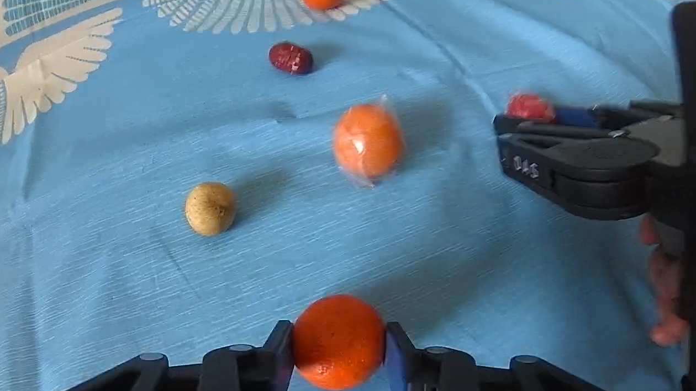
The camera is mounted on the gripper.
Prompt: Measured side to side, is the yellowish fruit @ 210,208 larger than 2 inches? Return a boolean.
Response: false

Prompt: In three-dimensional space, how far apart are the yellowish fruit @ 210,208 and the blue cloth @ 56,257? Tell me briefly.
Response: About 4.0 inches, straight-line.

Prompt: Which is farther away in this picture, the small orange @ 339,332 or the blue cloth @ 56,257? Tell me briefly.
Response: That would be the blue cloth.

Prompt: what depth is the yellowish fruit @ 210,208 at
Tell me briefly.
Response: About 7.4 inches from the camera.

